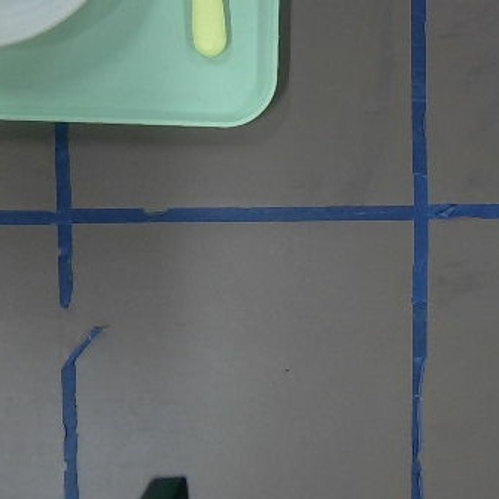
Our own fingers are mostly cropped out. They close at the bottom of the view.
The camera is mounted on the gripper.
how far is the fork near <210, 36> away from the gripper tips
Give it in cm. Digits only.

36.7

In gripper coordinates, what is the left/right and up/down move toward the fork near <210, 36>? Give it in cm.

10.3 to the left / 16.1 up

